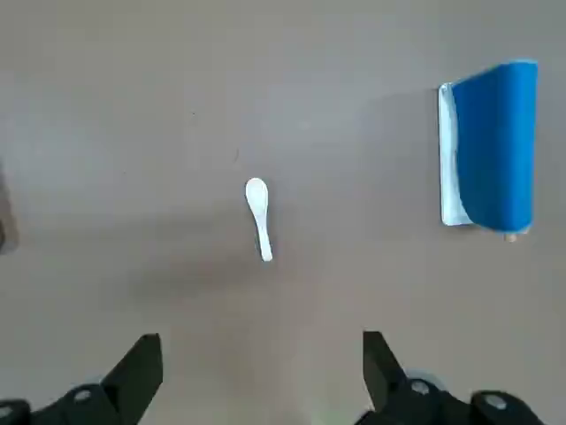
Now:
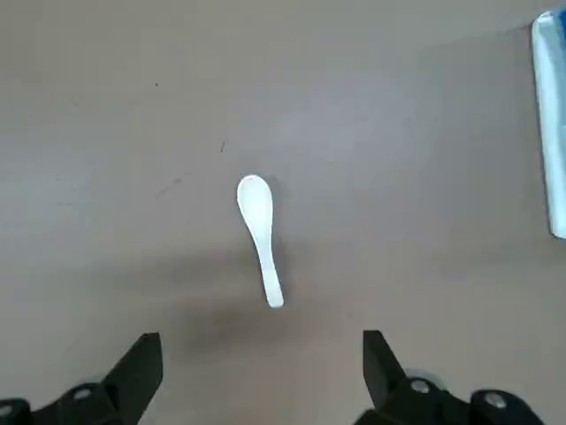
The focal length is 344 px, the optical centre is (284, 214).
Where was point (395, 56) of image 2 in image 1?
[351, 103]
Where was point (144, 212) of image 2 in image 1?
[184, 198]
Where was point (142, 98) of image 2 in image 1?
[184, 124]
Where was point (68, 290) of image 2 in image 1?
[134, 246]
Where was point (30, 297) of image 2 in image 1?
[109, 250]
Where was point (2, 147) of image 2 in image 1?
[90, 152]
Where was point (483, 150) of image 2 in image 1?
[403, 167]
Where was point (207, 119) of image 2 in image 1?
[227, 139]
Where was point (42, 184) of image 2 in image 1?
[116, 177]
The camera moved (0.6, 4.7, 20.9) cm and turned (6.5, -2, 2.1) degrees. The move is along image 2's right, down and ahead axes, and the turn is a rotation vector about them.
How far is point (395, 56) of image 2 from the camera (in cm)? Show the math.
In image 1: (351, 103)
Lens distortion: small
Without the rotation = (351, 103) rotated by (-6.5, 2, -2.1) degrees = (358, 142)
Parallax in y = 142 − 56 = 86 px
Pixels from centre = 142 − 214 = -72 px
Depth = (focal length × move down − pixels from centre × move ahead) ÷ parallax = (344 × 4.7 − (-72) × 20.9) ÷ 86 = (1616.8 − (-1504.8)) ÷ 86 = 3121.6 ÷ 86 = 36.3 cm
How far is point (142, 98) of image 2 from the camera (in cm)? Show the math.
In image 1: (184, 124)
Lens distortion: small
Without the rotation = (184, 124) rotated by (-6.5, 2, -2.1) degrees = (197, 169)
Parallax in y = 169 − 98 = 71 px
Pixels from centre = 169 − 214 = -45 px
Depth = (focal length × move down − pixels from centre × move ahead) ÷ parallax = (344 × 4.7 − (-45) × 20.9) ÷ 71 = (1616.8 − (-940.5)) ÷ 71 = 2557.3 ÷ 71 = 36.0 cm
